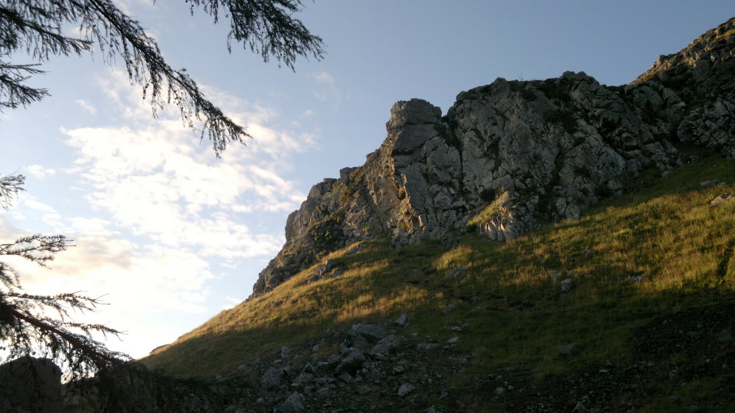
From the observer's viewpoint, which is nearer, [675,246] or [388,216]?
[675,246]

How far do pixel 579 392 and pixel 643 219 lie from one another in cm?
1589

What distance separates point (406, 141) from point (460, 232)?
489 inches

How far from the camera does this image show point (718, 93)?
1185 inches

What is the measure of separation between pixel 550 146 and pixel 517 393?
25462mm

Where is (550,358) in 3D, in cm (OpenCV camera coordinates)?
(505, 418, 1114)

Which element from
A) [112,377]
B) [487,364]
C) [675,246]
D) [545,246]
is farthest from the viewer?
[545,246]

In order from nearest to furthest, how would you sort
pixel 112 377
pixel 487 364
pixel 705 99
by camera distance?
pixel 112 377 → pixel 487 364 → pixel 705 99

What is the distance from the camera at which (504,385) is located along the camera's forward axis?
10188 mm

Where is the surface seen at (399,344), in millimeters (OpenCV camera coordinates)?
(1135, 4845, 14148)

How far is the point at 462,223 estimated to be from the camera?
3238 centimetres

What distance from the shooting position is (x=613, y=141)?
2980cm

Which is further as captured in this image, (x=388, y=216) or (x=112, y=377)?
(x=388, y=216)

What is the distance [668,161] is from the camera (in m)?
27.7

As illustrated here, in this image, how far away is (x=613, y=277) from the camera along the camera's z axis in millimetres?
16031

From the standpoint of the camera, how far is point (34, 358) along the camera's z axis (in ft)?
17.3

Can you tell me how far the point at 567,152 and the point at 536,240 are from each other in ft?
33.4

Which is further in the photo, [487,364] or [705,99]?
[705,99]

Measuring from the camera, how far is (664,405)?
757cm

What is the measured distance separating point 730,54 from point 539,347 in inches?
1350

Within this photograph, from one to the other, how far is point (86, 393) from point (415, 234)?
29.8 m

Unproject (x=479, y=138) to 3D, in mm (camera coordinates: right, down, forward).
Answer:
(9892, -6028, 35562)

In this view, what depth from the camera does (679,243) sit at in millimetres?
16594
